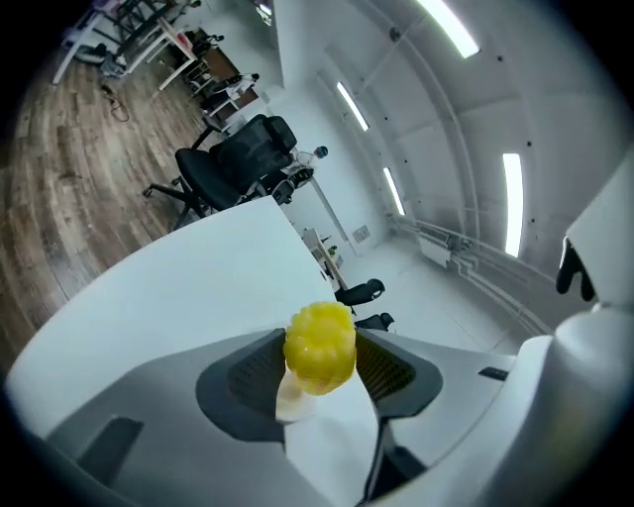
Operator: Which one is more distant from the lens: the surface at <444, 271> or the surface at <361, 239>?
Robot: The surface at <361, 239>.
Operator: is the surface at <198, 266> behind the surface at <300, 262> depth-wise
Reply YES or NO.
Robot: NO.
Operator: Looking at this photo, is the surface at <405, 308> farther from the camera than the surface at <444, 337>? Reply YES or NO.
Robot: YES.
Operator: Find the depth of the surface at <359, 213>.
Robot: 4.58m.
